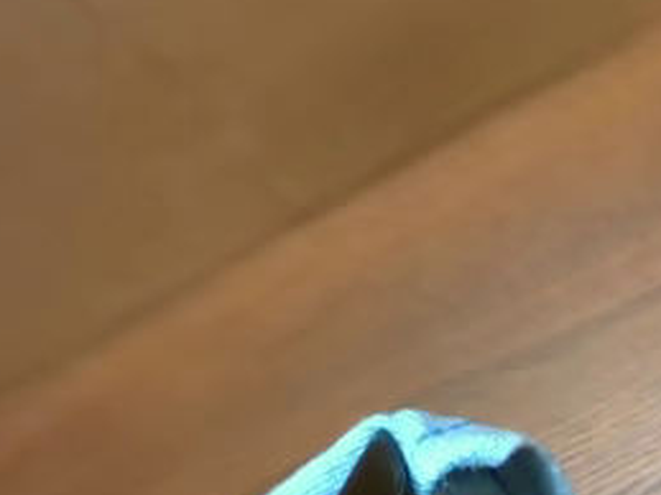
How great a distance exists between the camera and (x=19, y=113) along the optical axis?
448 millimetres

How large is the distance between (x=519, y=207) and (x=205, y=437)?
248 millimetres

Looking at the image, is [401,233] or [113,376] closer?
[401,233]

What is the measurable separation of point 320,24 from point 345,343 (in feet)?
0.657

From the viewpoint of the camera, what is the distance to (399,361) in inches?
20.09

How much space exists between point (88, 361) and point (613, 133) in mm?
402

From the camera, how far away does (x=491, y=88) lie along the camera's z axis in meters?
0.538

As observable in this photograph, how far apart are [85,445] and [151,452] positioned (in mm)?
56

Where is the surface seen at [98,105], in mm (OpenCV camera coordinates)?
(-124, -78, 460)

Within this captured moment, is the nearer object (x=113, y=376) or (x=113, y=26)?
(x=113, y=26)

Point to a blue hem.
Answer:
[455,445]

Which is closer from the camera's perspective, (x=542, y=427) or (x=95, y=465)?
(x=542, y=427)

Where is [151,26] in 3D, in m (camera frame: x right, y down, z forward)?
(-0.091, -0.114, 0.428)

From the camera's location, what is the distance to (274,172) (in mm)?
545

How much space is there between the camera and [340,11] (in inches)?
17.88

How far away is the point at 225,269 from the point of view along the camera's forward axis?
602 millimetres

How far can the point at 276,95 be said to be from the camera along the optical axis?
49.3 cm

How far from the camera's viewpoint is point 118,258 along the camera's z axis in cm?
56.9
